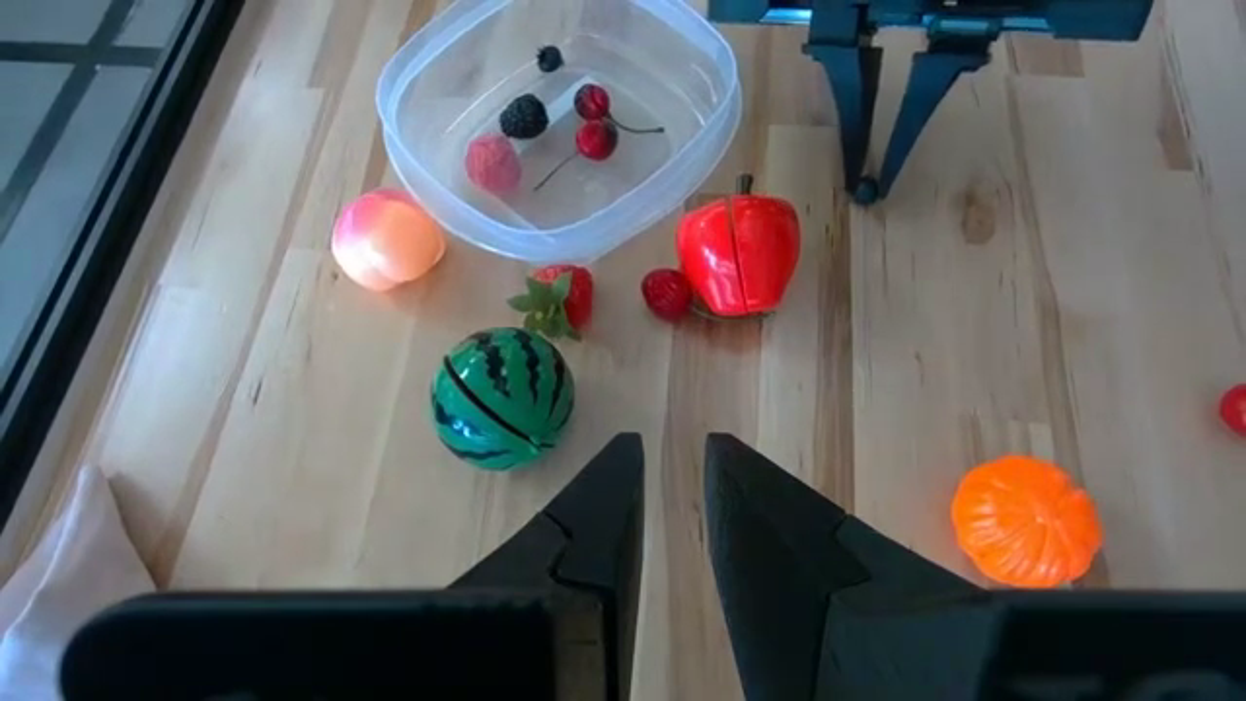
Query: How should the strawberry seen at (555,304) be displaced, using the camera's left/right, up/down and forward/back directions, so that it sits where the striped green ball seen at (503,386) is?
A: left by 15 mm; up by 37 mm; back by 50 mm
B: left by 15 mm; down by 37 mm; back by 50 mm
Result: B
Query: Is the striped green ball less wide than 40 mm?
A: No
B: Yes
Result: A
